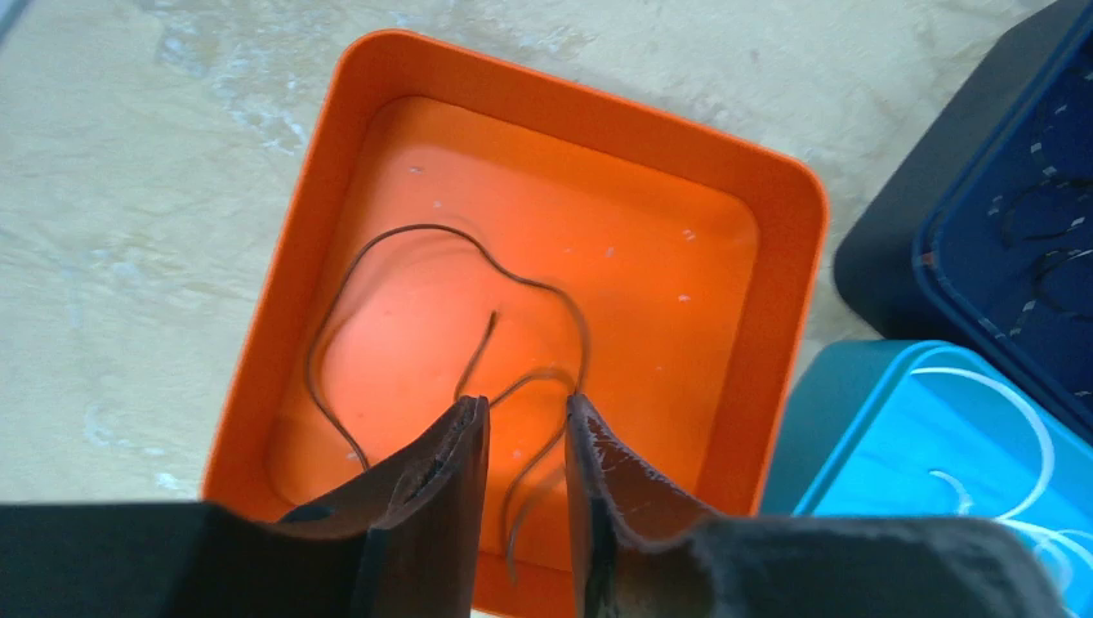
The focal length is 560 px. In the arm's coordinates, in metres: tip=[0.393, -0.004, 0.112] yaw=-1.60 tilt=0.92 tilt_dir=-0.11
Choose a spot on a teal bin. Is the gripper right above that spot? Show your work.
Teal bin: at (917, 437)
Going straight down, the gripper lands at: (509, 390)
Offset right in the image: about 0.195 m
Offset up in the image: about -0.022 m
Image right, in the arm's axes = (cos(yaw), sin(yaw)) = (cos(-1.60), sin(-1.60)) = (-0.029, -1.000)
Image up, in the arm's axes = (-sin(yaw), cos(yaw)) = (1.000, -0.029)
Move = offset right * image right + offset up * image up = 0.195 * (-0.029, -1.000) + (-0.022) * (1.000, -0.029) = (-0.028, -0.194) m
Goal = tip + move = (0.393, -0.004) + (-0.028, -0.194) = (0.365, -0.198) m
Length of the move = sqrt((-0.028)^2 + (-0.194)^2) = 0.196 m
Lined up (within 0.02 m)? 0.196 >= 0.02, so no
